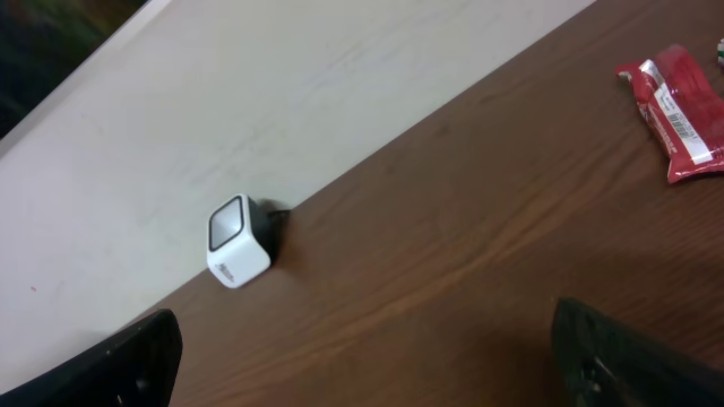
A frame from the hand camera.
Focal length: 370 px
Prompt: Where along the depth axis is pixel <549, 171>, counting from the camera? No need to be exact.
Response: approx. 14 inches

Prompt: Depth to pixel <238, 192>, please. No need to be exact.
Response: approx. 25 inches

Prompt: Based on this photo, what's the distance between pixel <301, 247> and pixel <212, 46>? No need to be exact.
Response: approx. 12 inches

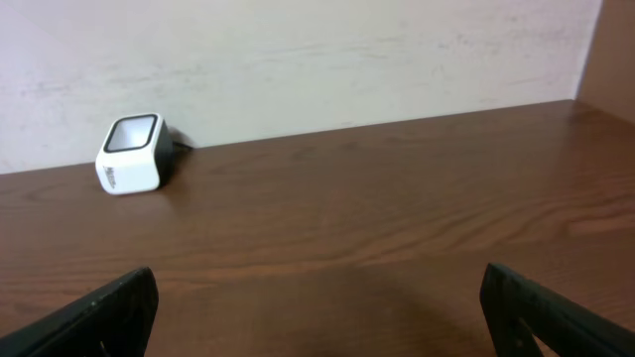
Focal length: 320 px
Prompt: Where along the depth axis is pixel <513, 68>, counting from the camera? No need to be exact.
Response: approx. 22 inches

Prompt: Depth to pixel <137, 250>, please. No need to be exact.
Response: approx. 15 inches

Prompt: Based on this photo, what's the distance between pixel <162, 166> and pixel <525, 297>? No need to be exact.
Response: approx. 20 inches

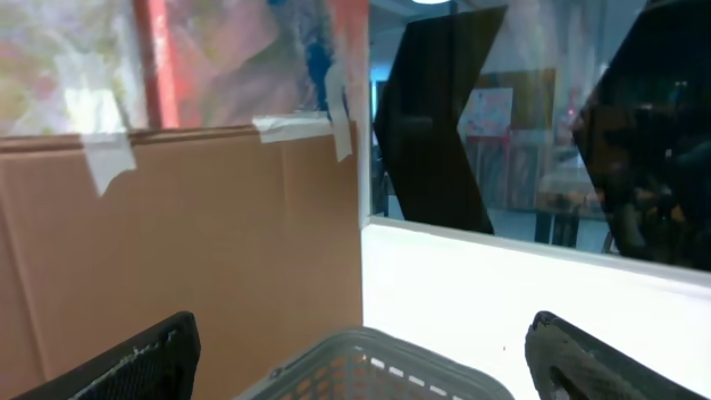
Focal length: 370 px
Prompt: Where along the depth axis is pixel <702, 149>, counting from the camera? No need to be exact.
Response: approx. 21 inches

Prompt: Depth to pixel <671, 107>, please. No need to be exact.
Response: approx. 21 inches

Prompt: Based on this photo, what's the distance between pixel <671, 107> and pixel <350, 35>? No need to be exact.
Response: approx. 23 inches

